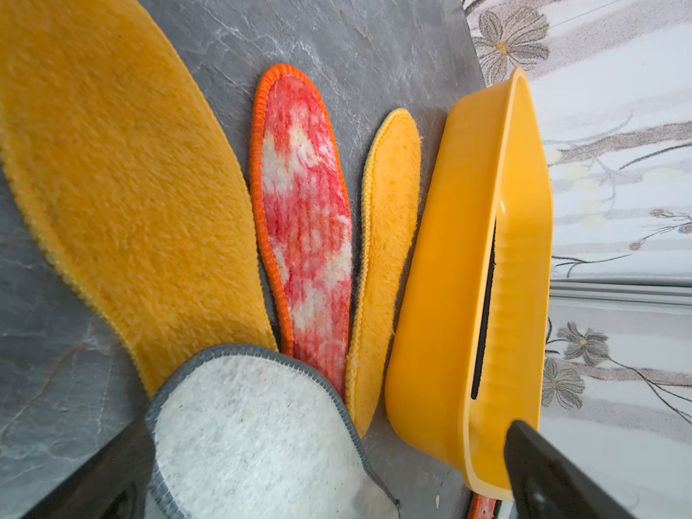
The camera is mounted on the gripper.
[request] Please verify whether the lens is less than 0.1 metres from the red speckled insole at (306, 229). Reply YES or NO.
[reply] NO
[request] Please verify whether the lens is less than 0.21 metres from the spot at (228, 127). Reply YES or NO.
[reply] YES
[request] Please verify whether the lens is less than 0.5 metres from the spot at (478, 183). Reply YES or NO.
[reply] YES
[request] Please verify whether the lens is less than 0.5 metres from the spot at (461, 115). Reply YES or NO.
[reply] YES
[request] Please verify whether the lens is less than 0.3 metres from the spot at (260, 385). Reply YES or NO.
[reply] YES
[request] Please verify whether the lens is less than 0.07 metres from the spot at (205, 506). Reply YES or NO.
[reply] NO
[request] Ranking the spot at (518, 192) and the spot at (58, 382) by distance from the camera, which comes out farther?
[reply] the spot at (518, 192)
